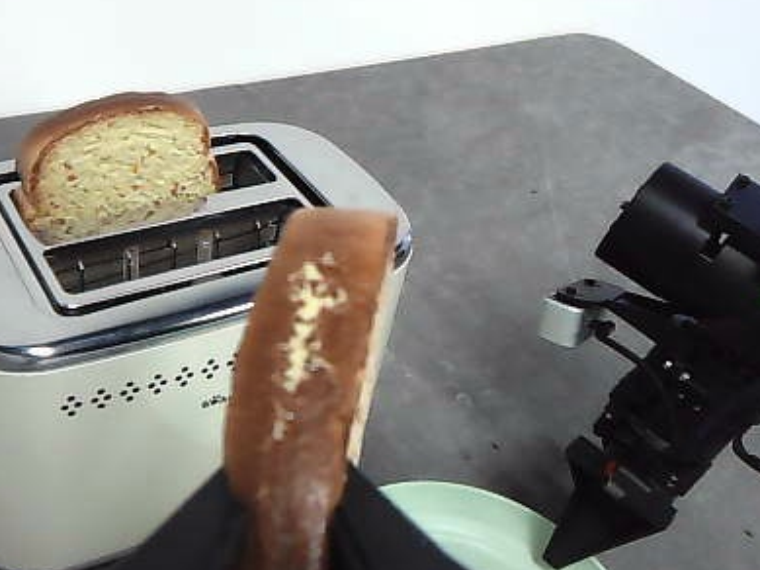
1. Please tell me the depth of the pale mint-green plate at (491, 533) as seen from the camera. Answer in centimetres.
~52.8 centimetres
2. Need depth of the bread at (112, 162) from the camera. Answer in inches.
~17.7 inches
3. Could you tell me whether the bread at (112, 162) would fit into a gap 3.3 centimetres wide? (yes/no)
No
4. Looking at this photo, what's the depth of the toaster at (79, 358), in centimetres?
~37.8 centimetres
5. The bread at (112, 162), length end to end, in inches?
~3.8 inches
